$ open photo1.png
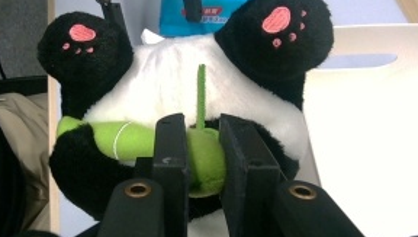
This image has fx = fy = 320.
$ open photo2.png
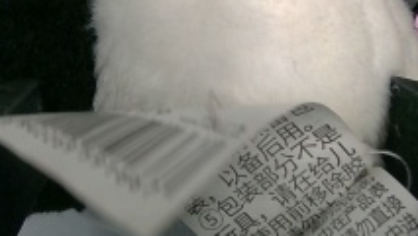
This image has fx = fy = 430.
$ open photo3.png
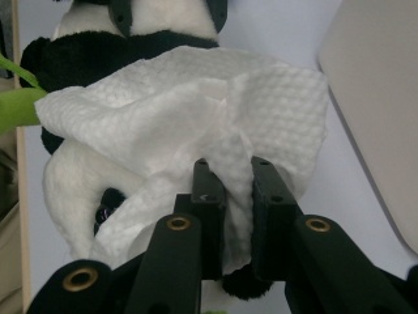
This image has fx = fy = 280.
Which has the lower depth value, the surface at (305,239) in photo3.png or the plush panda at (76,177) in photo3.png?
surface at (305,239) in photo3.png
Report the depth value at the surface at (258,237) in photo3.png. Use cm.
8
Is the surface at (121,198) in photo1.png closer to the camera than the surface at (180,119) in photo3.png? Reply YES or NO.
YES
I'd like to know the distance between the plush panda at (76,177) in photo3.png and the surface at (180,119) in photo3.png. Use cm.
5
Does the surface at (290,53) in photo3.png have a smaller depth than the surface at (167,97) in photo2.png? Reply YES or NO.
NO
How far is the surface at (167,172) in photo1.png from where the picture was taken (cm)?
7
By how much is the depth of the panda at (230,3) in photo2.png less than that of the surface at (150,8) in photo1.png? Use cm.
33
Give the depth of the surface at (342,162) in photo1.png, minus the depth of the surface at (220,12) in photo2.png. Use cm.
26
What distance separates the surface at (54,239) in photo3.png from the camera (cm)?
21
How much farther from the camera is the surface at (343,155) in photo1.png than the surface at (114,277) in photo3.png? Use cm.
32
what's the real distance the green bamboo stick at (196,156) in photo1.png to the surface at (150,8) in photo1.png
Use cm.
39
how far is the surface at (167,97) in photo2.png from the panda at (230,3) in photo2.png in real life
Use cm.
3
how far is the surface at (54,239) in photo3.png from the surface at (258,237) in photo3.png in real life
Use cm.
19
